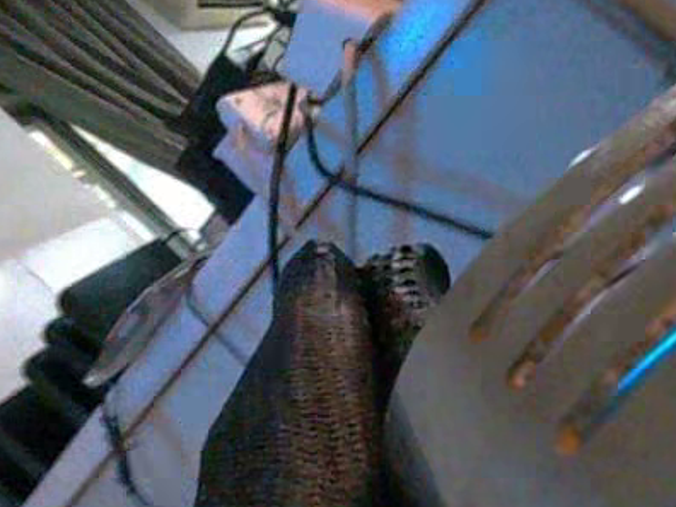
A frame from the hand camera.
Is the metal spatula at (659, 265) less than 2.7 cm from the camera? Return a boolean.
false

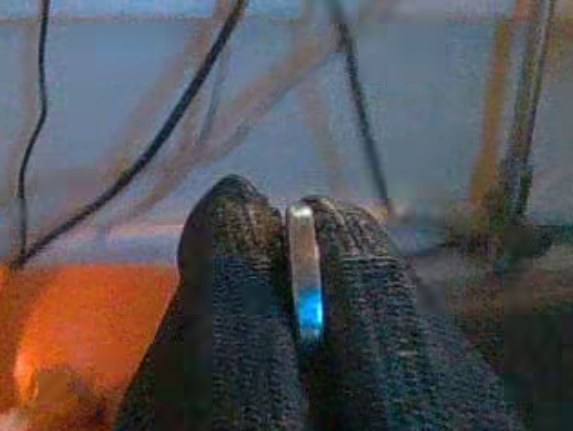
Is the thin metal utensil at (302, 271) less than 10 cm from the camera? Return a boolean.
true

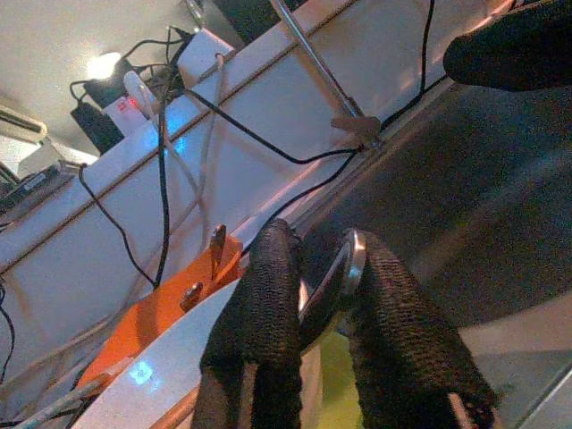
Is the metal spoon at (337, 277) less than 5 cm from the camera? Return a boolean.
false

